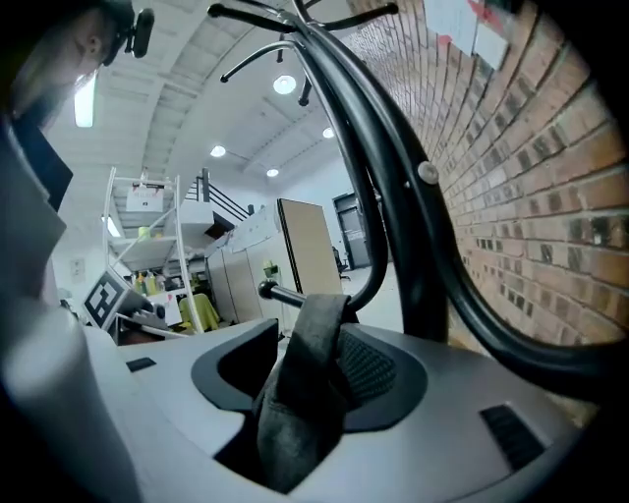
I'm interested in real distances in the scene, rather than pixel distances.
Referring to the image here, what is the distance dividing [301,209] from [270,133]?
4120 millimetres

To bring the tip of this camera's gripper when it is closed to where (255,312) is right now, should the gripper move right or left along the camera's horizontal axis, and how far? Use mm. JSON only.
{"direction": "left", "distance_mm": 861}

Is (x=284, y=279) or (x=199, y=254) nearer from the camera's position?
(x=284, y=279)

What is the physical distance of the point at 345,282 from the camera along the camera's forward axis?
11.629 ft

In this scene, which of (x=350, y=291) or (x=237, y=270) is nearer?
(x=237, y=270)

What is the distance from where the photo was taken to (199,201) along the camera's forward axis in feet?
9.329

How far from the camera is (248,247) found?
1.991 metres

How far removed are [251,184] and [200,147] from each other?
415.3cm

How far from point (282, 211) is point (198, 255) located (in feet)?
9.043

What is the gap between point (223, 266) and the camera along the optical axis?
243.0cm

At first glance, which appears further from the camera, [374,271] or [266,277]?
[266,277]

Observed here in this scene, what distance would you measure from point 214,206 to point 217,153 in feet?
6.079

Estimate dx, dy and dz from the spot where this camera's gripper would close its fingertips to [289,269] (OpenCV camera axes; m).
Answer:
(-0.261, 0.167, 1.506)

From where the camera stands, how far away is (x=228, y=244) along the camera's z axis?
2.287 metres

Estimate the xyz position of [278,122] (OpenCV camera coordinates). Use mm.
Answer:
(-1087, -3930, 3727)

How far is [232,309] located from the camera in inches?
94.46

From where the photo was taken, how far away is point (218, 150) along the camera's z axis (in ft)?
11.717

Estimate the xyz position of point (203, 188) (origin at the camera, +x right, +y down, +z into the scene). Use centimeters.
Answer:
(-261.8, -146.6, 294.6)

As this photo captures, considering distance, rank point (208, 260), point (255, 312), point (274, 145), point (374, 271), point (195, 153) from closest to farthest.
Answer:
point (374, 271)
point (195, 153)
point (255, 312)
point (208, 260)
point (274, 145)

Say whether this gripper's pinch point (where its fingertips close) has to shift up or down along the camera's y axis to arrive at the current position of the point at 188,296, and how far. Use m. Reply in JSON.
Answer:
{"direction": "down", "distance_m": 0.286}

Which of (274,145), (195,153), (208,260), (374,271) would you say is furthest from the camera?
(274,145)

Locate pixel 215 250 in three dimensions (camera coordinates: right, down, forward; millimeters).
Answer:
(-1875, 9, 2561)

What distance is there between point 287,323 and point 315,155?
565.8cm

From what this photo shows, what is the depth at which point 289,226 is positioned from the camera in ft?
5.392

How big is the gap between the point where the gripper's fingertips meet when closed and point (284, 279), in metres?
1.609

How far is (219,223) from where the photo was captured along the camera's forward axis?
3.312m

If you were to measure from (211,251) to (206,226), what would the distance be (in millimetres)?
866
